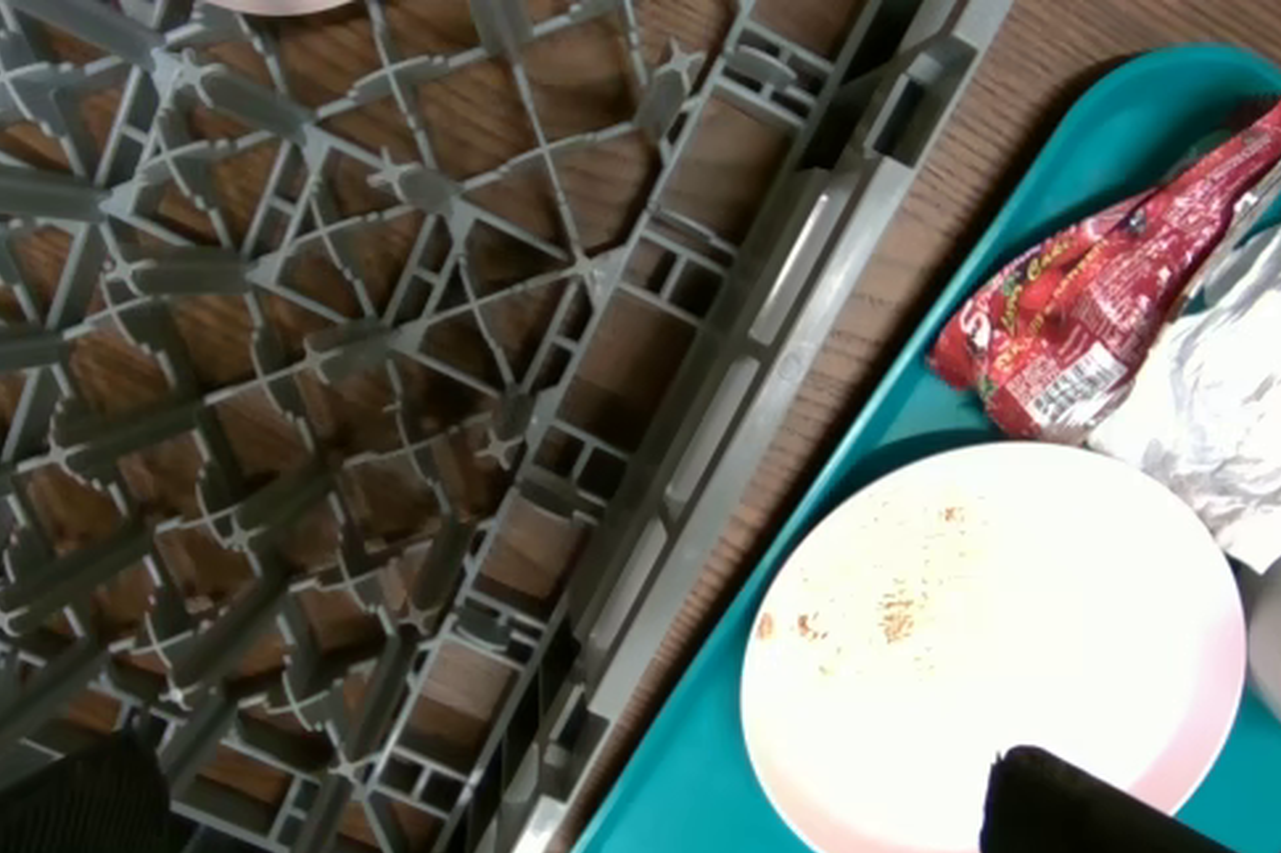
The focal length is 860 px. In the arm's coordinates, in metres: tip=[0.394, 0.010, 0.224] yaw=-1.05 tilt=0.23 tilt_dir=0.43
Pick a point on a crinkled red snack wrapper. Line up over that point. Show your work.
Crinkled red snack wrapper: pixel (1118, 275)
Going straight down, the gripper lands at: (562, 435)
Error right in the picture ≈ 0.188 m
Error up in the picture ≈ 0.058 m
Picture right, in the arm's axes = (cos(yaw), sin(yaw)) = (cos(-1.05), sin(-1.05)) = (0.498, -0.867)
Picture up, in the arm's axes = (-sin(yaw), cos(yaw)) = (0.867, 0.498)
Move = error right × picture right + error up × picture up = 0.188 × (0.498, -0.867) + 0.058 × (0.867, 0.498) = (0.144, -0.134) m
Target = tip + move = (0.394, 0.010) + (0.144, -0.134) = (0.538, -0.124) m
Distance to move = √(0.144² + (-0.134)²) = 0.197 m
Lined up already (within 0.02 m)? 0.197 ≥ 0.02, so no
